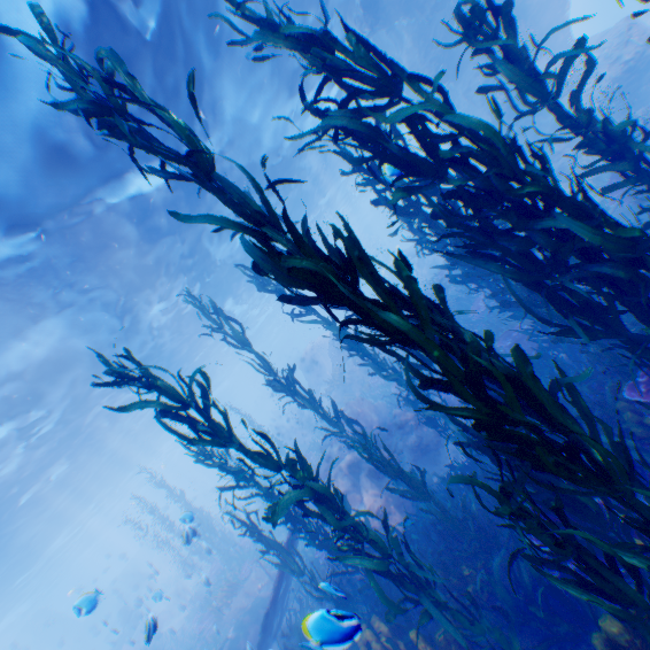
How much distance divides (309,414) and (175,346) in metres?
21.6

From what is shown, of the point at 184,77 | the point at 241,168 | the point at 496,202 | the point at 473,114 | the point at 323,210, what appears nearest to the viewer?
the point at 241,168

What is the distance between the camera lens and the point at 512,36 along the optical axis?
4490 millimetres

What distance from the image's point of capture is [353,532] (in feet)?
15.0

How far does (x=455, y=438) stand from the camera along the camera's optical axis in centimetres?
973

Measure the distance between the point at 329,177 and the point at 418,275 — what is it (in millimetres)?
10944

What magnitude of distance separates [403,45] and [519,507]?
71.9 ft

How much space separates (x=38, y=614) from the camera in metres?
40.4

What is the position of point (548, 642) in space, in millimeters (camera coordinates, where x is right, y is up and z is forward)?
(2662, -3790, 4641)

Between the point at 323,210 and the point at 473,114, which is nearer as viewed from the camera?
the point at 473,114

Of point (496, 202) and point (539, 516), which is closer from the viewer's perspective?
point (539, 516)

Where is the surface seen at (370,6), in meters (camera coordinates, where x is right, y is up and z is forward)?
(1.74, 12.43, 13.98)

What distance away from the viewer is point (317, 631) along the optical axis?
3125 millimetres

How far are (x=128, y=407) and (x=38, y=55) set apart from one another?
357 cm

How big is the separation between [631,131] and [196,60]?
10.6 meters

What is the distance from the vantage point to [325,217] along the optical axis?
39381 millimetres

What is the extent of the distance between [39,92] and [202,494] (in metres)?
55.9

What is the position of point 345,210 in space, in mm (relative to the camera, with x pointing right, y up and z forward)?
(2479, 14729, 46732)

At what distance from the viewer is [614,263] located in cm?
345

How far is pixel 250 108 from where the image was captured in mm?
13957

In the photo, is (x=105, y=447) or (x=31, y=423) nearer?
(x=31, y=423)

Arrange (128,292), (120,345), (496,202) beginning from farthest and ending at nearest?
(120,345)
(128,292)
(496,202)

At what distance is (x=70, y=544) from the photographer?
4031cm
